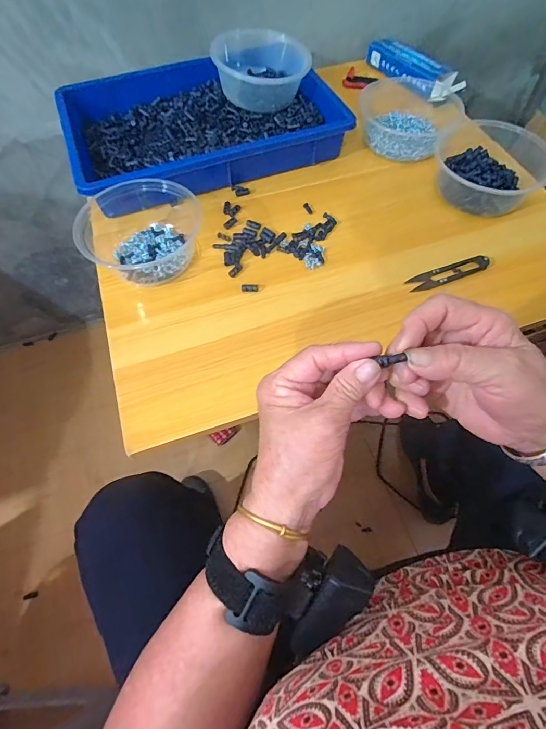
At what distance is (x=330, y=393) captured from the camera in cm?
24.0

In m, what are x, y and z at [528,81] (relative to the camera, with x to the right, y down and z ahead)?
(0.572, -0.633, 0.852)

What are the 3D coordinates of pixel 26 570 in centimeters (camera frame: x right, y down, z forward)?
(-49.1, 40.9, 79.4)

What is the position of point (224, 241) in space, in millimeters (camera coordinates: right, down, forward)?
(-60, -154, 483)

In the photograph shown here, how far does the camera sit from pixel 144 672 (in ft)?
0.768

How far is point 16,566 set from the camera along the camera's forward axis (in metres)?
0.796

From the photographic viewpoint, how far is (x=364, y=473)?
2.760 ft

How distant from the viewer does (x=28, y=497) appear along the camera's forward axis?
87.3 centimetres

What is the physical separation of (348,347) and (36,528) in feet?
2.881

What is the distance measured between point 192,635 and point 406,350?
20.8cm

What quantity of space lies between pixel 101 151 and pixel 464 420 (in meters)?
0.589

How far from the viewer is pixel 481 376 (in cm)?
21.8

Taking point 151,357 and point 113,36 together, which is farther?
point 113,36

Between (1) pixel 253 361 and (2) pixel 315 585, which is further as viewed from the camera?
(1) pixel 253 361

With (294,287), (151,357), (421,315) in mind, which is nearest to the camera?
(421,315)

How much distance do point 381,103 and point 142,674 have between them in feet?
2.592

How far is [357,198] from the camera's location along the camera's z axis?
53.0cm

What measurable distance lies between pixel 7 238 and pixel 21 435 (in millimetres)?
446

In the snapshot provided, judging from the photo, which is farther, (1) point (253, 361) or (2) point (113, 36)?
(2) point (113, 36)

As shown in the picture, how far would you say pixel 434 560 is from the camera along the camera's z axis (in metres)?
0.313

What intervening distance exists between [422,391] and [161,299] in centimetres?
30.9

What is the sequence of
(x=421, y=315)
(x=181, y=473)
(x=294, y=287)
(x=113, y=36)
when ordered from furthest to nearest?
1. (x=181, y=473)
2. (x=113, y=36)
3. (x=294, y=287)
4. (x=421, y=315)

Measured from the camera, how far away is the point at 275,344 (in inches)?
16.41
